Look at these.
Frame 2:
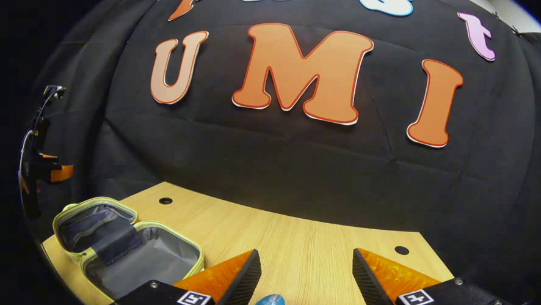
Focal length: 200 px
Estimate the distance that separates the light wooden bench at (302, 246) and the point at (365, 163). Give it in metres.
0.307 m
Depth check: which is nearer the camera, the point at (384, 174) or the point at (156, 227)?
the point at (156, 227)
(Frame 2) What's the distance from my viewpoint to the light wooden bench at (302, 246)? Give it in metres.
0.464 m
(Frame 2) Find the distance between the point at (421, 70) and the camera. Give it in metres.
0.373 m
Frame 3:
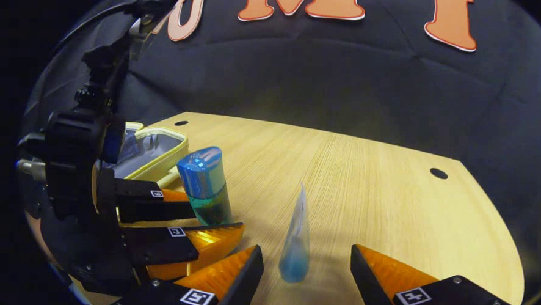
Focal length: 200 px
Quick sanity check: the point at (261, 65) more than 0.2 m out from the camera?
yes
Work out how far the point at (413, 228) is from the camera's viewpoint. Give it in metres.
0.210 m
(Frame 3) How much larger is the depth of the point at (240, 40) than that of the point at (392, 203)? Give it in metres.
0.227 m
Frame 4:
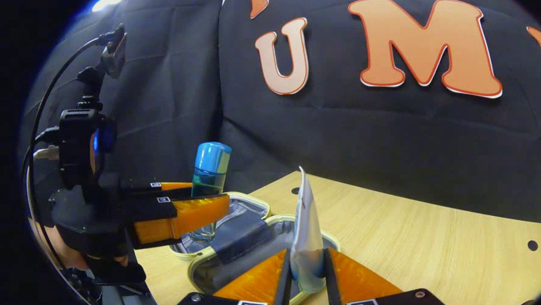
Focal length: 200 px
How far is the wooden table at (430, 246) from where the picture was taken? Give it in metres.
0.276 m
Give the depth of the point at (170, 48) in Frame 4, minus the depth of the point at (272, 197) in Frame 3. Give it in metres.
0.362 m
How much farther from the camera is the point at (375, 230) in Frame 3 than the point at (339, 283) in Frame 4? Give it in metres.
0.143 m
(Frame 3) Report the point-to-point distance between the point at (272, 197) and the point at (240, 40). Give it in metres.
0.503 m
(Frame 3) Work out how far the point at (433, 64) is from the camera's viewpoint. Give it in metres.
0.300 m
